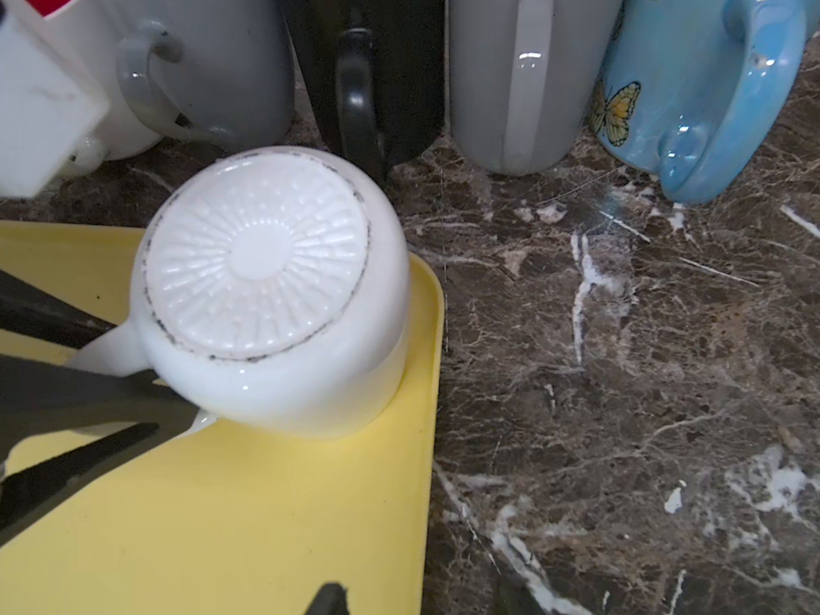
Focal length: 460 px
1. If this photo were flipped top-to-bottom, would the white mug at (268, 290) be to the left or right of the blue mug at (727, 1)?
Left.
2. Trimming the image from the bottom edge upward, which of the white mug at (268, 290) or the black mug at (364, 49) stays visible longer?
The black mug.
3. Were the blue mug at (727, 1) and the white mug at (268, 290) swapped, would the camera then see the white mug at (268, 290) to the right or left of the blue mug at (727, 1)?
Right.
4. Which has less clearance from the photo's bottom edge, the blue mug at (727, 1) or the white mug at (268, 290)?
The white mug.
